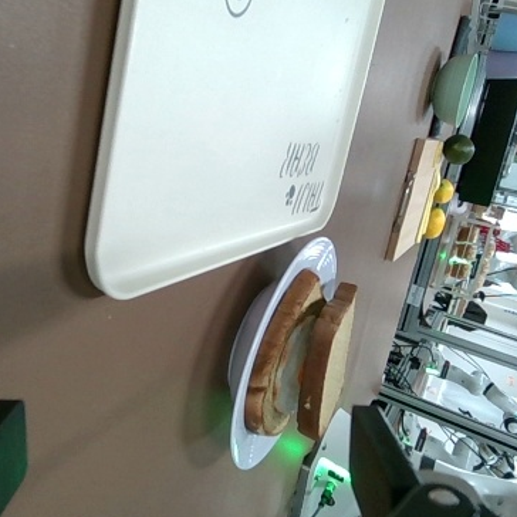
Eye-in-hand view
what sideways move puts the gripper in line with the slices at pixel (327, 362), in cm? Return JSON. Use signs: + is right. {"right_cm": 9.2}
Let me know if the tray at pixel (233, 91) or the plate at pixel (250, 448) is nearer to the fingertips. Return JSON. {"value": "tray"}
